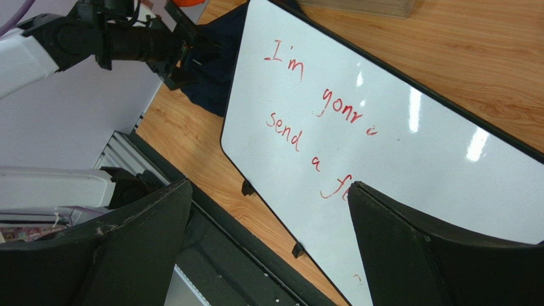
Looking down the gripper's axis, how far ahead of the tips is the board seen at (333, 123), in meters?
0.155 meters
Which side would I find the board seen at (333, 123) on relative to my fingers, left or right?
right
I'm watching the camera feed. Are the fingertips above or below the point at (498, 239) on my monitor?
above
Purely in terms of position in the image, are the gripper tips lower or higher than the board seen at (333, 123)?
lower
